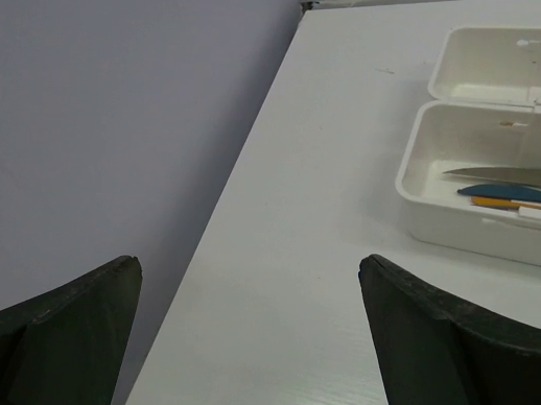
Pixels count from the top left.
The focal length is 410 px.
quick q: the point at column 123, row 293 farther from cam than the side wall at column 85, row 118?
no
